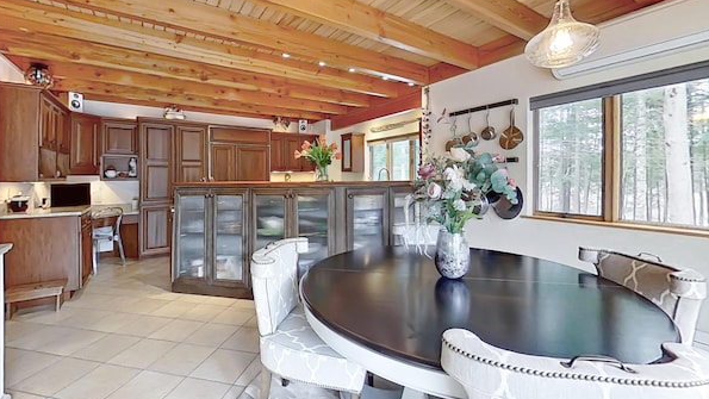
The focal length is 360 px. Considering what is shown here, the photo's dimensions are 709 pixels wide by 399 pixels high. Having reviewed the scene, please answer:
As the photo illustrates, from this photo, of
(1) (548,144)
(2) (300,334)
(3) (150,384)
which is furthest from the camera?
(1) (548,144)

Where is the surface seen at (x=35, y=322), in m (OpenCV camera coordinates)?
(-2.78, 1.07, 3.11)

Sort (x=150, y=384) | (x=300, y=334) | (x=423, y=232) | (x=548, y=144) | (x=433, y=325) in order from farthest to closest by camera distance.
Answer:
(x=548, y=144) > (x=423, y=232) > (x=150, y=384) > (x=300, y=334) > (x=433, y=325)

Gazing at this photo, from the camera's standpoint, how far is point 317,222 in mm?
3691

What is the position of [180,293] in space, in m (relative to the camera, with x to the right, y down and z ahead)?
(-1.89, 1.02, 3.91)

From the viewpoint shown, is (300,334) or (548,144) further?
(548,144)

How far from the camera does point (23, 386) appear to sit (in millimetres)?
2104

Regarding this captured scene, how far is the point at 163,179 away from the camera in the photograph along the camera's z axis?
19.1 feet

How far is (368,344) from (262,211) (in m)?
2.86

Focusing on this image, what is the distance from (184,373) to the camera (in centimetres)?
229

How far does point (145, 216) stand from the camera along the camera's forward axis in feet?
18.6

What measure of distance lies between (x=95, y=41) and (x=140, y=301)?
2.52 metres

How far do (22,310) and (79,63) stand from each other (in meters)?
2.66

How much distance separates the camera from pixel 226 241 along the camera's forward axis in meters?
3.76

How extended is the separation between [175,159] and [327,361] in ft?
17.8

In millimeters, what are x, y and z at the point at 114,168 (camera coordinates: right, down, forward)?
(-3790, -488, 5688)

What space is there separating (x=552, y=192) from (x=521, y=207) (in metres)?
0.30

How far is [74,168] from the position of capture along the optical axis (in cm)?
503

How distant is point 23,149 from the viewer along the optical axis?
3.53 m

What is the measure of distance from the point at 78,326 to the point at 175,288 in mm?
986

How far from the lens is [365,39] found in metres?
3.75

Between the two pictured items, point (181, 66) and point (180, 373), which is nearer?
point (180, 373)

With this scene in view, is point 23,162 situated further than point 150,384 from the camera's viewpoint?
Yes
